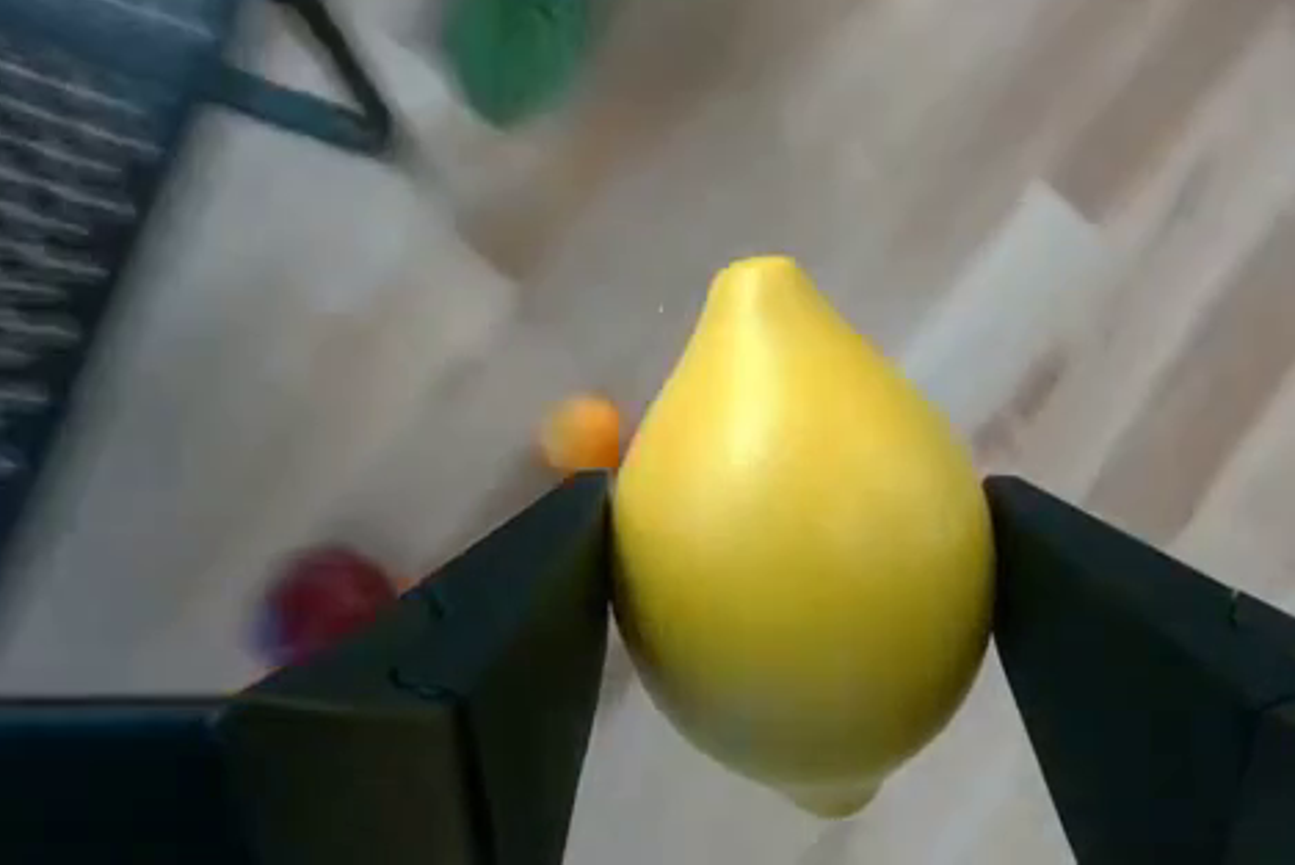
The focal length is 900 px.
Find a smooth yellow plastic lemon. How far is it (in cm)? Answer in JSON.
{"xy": [802, 515], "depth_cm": 8.4}
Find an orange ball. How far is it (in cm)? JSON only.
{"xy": [581, 426], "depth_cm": 32.2}
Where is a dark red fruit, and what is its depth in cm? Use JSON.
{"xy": [329, 592], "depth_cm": 29.3}
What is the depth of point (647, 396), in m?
0.347
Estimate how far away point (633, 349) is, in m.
0.348
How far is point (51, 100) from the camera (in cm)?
20.6
